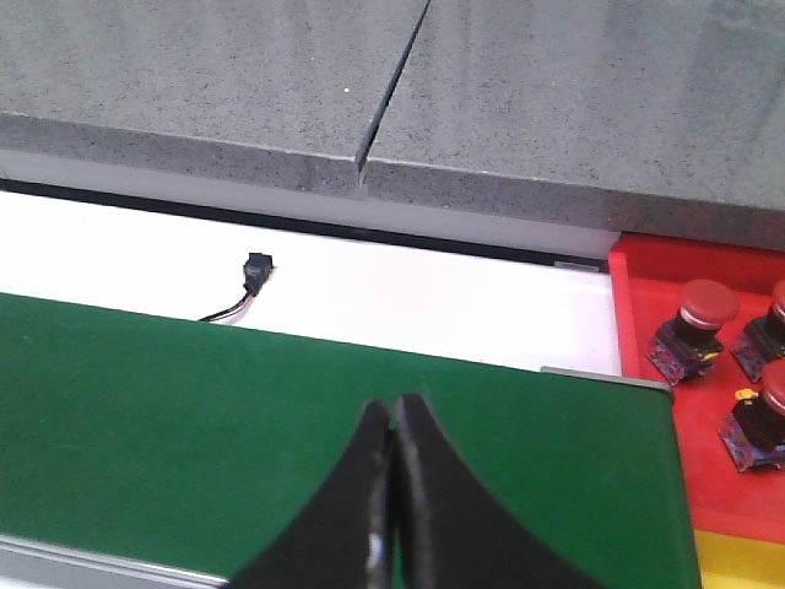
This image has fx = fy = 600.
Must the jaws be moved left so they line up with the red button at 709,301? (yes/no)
No
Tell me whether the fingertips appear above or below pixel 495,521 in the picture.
Above
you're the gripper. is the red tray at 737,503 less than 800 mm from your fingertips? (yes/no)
Yes
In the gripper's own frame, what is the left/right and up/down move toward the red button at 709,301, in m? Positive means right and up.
(0.206, -0.082)
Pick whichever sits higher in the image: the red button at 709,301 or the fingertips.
The red button at 709,301
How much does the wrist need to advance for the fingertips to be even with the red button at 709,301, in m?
0.275
